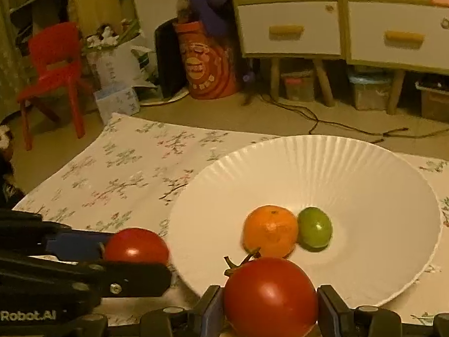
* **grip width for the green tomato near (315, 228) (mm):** 26
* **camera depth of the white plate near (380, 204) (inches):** 12
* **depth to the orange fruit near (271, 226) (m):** 0.27
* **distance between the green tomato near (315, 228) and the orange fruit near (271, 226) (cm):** 4
